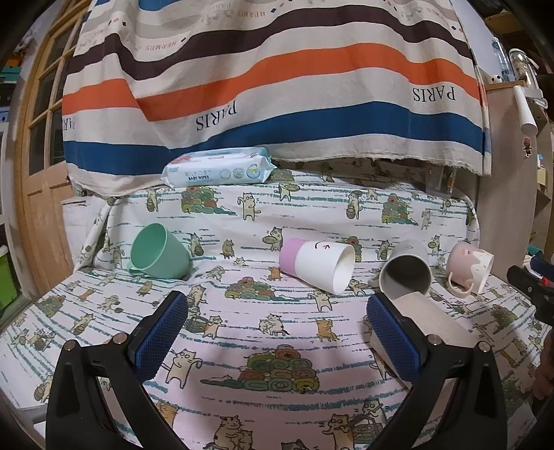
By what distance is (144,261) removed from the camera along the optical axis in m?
0.331

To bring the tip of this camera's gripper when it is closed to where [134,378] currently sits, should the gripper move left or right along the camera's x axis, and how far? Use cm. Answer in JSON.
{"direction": "left", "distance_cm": 4.5}

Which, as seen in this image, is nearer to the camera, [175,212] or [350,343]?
[350,343]

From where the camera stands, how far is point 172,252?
32.8 centimetres

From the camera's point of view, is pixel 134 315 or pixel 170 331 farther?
pixel 134 315

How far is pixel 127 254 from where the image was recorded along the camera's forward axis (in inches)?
15.19

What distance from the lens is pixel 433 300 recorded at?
0.870ft

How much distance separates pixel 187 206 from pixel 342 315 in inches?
12.78

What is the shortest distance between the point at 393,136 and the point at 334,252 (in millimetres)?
248

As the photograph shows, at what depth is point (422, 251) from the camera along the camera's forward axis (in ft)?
0.933

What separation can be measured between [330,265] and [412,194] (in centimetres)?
28.1

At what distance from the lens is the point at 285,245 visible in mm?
349

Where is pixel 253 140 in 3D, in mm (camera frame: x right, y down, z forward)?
(-47, -195, 427)

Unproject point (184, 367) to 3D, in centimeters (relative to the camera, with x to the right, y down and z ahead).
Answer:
(-9.2, 13.7, 16.8)

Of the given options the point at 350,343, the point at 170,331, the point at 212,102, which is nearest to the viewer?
the point at 170,331

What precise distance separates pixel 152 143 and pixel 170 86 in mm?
128

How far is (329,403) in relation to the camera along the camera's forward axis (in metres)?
0.136

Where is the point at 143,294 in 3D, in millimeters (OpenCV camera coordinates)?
(-211, 100, 283)

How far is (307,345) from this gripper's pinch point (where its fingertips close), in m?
0.127

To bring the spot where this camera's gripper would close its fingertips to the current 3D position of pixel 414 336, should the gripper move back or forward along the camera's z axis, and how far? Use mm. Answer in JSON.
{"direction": "back", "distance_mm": 67}

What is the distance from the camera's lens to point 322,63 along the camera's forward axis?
1.055ft

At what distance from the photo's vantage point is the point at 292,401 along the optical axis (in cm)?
14.1

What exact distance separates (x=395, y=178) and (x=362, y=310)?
394 mm

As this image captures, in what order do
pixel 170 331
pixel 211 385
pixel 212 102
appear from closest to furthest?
pixel 170 331
pixel 211 385
pixel 212 102

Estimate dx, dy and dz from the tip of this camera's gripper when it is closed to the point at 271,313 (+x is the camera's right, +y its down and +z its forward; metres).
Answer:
(-0.005, 0.073, 0.138)

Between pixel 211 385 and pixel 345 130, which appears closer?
pixel 211 385

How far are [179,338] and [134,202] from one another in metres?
0.302
